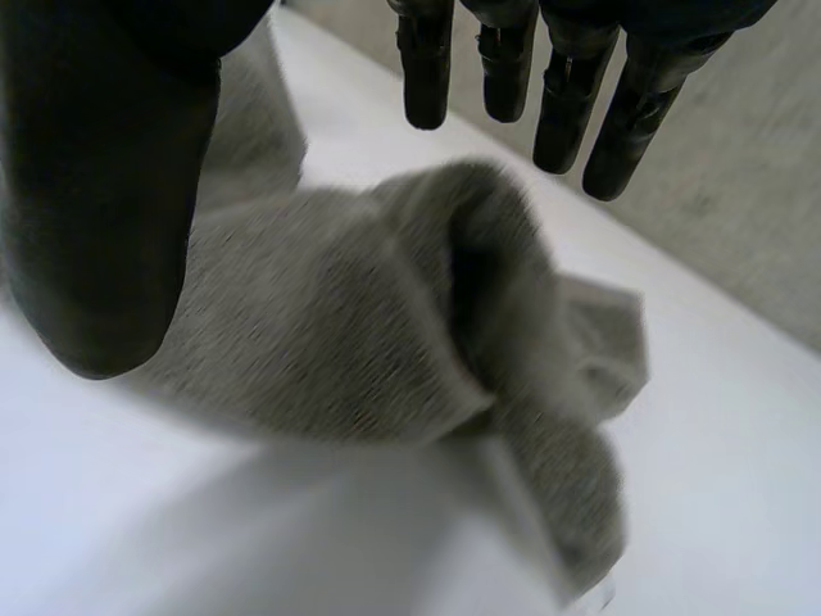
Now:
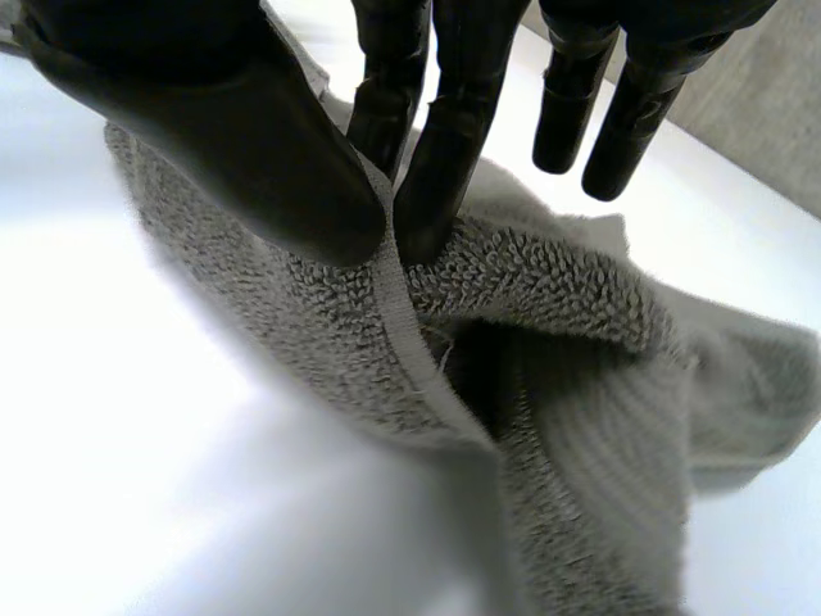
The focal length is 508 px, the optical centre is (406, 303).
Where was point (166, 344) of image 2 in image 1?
[19, 421]
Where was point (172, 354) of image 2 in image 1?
[27, 432]
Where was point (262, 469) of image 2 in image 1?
[139, 542]
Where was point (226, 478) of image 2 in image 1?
[98, 559]
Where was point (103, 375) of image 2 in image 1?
out of view
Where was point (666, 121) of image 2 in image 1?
[520, 158]
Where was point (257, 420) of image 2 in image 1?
[131, 491]
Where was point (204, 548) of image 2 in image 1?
out of view
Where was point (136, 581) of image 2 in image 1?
out of view
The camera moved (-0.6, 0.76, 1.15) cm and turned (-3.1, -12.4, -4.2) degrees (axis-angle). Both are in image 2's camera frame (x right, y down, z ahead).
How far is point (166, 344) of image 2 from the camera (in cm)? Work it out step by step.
Match in image 1: (19, 421)
Lens distortion: small
With the camera's turn undone = (19, 421) rotated by (3.1, 12.4, 4.2) degrees = (167, 359)
Shift in y = 359 - 344 = 15 px
Pixels from centre = 359 - 303 = 56 px
Depth = (focal length · move down - pixels from centre · move ahead) / shift = (508 · 0.76 - 56 · 1.15) / 15 = (386.08 - 64.4) / 15 = 321.68 / 15 = 21.4 cm
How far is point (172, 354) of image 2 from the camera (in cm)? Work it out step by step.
Match in image 1: (27, 432)
Lens distortion: small
With the camera's turn undone = (27, 432) rotated by (3.1, 12.4, 4.2) degrees = (173, 369)
Shift in y = 369 - 354 = 15 px
Pixels from centre = 369 - 303 = 66 px
Depth = (focal length · move down - pixels from centre · move ahead) / shift = (508 · 0.76 - 66 · 1.15) / 15 = (386.08 - 75.9) / 15 = 310.18 / 15 = 20.7 cm
